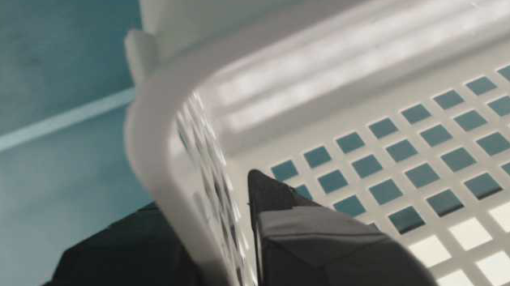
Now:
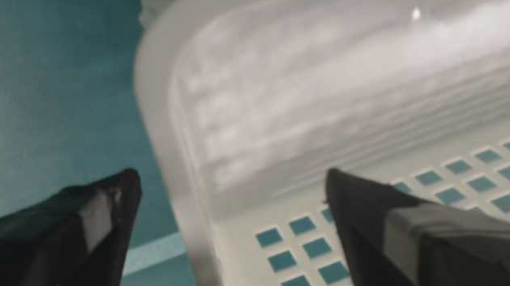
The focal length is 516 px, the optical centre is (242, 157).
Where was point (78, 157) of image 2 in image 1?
[113, 40]
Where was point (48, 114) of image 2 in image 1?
[99, 19]
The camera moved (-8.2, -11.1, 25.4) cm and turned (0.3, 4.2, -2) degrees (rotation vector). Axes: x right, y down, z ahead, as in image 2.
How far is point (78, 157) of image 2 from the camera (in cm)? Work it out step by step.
Same point in image 1: (113, 40)
Lens distortion: small
With the camera's turn undone = (113, 40) rotated by (-0.3, -4.2, 2) degrees = (76, 35)
Shift in y = 35 - 157 = -122 px
Pixels from centre = 35 - 157 = -122 px
Depth = (focal length · move down - pixels from centre · move ahead) / shift = (516 · (-11.1) - (-122) · 25.4) / (-122) = (-5727.6 - (-3098.8)) / (-122) = -2628.8 / (-122) = 21.5 cm
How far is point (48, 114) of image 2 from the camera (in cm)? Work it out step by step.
Same point in image 1: (99, 19)
Lens distortion: small
With the camera's turn undone = (99, 19) rotated by (-0.3, -4.2, 2) degrees = (63, 13)
Shift in y = 13 - 114 = -101 px
Pixels from centre = 13 - 157 = -144 px
Depth = (focal length · move down - pixels from centre · move ahead) / shift = (516 · (-11.1) - (-144) · 25.4) / (-101) = (-5727.6 - (-3657.6)) / (-101) = -2070 / (-101) = 20.5 cm
